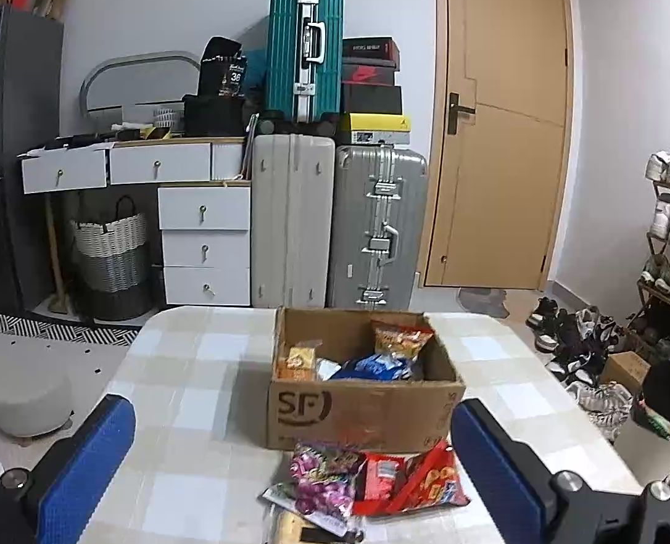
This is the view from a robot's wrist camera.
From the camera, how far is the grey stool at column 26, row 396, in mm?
approximately 744 millimeters
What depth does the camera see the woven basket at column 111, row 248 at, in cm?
approximately 139.8 centimeters
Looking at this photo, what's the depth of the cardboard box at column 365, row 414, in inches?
approximately 15.0 inches
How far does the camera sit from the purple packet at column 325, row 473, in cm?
approximately 34.4 centimeters
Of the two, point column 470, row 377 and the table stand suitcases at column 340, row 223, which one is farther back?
the table stand suitcases at column 340, row 223
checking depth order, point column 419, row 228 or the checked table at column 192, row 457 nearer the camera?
the checked table at column 192, row 457
